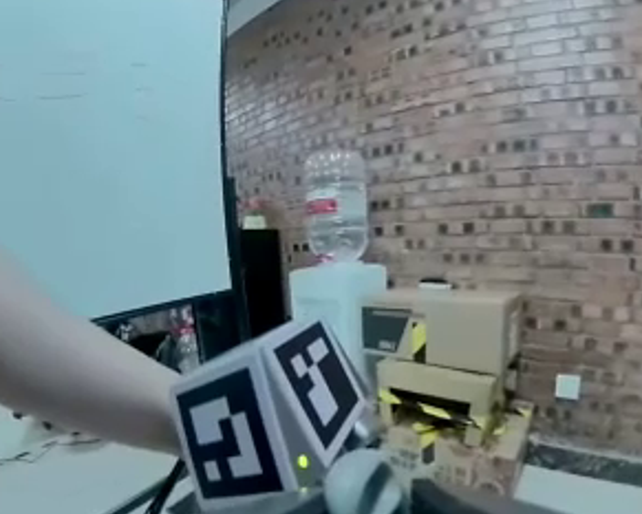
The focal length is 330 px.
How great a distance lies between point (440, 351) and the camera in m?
0.977

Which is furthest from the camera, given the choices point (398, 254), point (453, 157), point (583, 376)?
point (398, 254)

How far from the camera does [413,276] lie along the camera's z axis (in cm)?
139.4

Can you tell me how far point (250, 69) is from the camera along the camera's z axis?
207.0 cm

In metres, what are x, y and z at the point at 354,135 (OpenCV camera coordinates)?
(0.146, -0.579, 1.561)

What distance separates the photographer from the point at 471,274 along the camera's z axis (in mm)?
1218

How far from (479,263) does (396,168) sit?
1.801 feet

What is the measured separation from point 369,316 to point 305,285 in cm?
28.9

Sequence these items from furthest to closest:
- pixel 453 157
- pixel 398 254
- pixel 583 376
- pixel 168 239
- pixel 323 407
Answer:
pixel 398 254, pixel 453 157, pixel 583 376, pixel 168 239, pixel 323 407

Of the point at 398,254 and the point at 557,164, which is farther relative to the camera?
the point at 398,254

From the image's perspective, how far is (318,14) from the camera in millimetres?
1663

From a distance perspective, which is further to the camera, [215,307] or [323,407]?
[215,307]

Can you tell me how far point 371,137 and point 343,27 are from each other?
2.106 feet

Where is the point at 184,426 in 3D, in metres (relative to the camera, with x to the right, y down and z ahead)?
(-0.068, 0.078, 0.143)

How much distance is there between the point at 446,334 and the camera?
96.0cm

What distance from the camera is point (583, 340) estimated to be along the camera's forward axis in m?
0.927

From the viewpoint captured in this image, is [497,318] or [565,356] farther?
[565,356]

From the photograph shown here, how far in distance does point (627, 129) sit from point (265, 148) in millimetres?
1781

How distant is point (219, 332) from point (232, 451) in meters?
1.751

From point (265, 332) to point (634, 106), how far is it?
6.421 ft

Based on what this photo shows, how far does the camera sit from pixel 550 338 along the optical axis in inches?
39.79

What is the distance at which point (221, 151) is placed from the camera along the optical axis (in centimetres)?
92.5

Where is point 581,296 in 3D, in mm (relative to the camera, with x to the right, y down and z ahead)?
(902, 114, 937)
